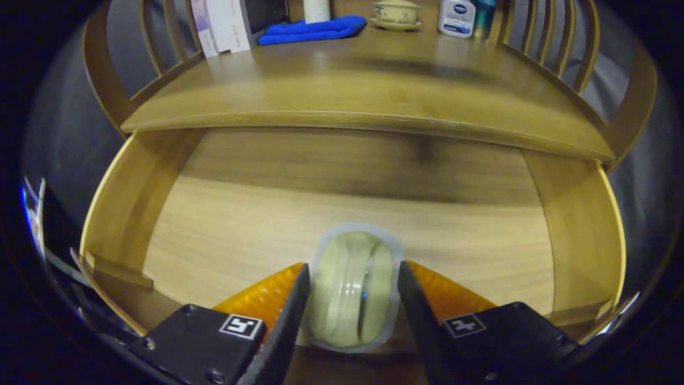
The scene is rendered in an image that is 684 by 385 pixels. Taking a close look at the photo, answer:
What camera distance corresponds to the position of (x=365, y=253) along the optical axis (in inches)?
5.53

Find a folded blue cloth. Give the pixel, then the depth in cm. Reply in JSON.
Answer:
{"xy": [312, 30], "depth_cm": 22.2}

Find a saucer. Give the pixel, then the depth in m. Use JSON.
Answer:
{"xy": [397, 26], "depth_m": 0.243}

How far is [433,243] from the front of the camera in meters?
0.180

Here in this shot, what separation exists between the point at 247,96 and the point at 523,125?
8.21 inches

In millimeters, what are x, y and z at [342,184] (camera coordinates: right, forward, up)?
(1, 223, 9)

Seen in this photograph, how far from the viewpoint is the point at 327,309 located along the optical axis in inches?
4.57

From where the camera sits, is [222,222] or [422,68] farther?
[222,222]

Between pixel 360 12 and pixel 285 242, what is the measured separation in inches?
17.63

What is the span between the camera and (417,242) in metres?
0.182

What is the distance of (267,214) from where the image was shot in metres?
0.212

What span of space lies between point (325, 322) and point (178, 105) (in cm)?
24.0

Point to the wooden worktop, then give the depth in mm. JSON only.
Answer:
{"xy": [351, 92], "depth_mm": 135}

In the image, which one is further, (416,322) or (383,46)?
(383,46)

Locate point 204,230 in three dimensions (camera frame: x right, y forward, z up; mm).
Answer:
(-151, 207, -50)

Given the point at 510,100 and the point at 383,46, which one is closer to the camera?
the point at 510,100

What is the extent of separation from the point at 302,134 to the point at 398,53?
0.161 metres

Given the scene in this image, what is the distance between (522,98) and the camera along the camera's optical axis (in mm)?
135

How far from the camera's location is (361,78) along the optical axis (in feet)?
0.486

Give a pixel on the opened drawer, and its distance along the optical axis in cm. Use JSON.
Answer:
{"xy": [253, 216], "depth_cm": 21.2}

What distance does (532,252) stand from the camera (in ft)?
0.502
